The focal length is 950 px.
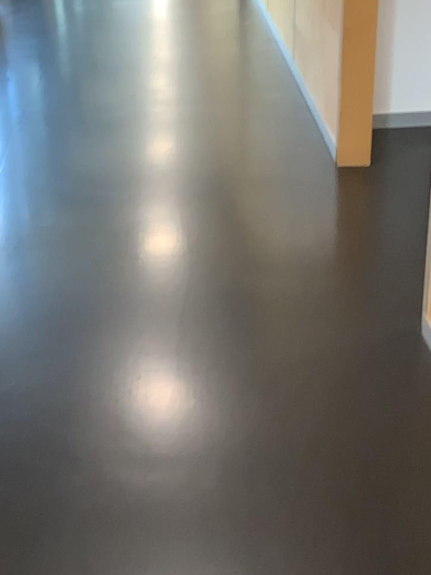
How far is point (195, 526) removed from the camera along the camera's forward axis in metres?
2.23

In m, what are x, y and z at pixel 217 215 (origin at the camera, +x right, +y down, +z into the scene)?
(0.01, -0.29, 3.85)

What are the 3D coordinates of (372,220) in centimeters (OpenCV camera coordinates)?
(63, -27, 379)

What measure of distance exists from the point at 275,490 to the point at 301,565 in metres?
0.25

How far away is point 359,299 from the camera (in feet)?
10.5

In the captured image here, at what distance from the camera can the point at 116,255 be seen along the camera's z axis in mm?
3531

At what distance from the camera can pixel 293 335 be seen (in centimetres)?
300

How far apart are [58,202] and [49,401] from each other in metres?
1.48

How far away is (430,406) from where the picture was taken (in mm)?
2616

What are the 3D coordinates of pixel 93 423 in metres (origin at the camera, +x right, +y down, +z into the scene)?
(-0.33, 0.37, 2.60)

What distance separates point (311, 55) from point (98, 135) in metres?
1.18

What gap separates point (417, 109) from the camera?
4738 millimetres

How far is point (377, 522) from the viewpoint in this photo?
2237 mm

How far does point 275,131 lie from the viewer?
4.78 metres

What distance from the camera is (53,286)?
3.32 meters
